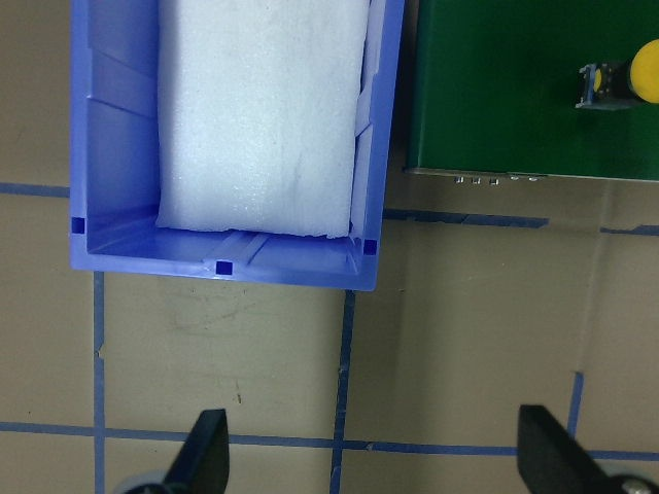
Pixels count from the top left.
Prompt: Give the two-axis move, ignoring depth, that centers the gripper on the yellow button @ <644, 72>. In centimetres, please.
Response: right 18.1cm / up 15.1cm

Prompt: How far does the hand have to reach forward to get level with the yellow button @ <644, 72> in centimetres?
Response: around 15.6cm

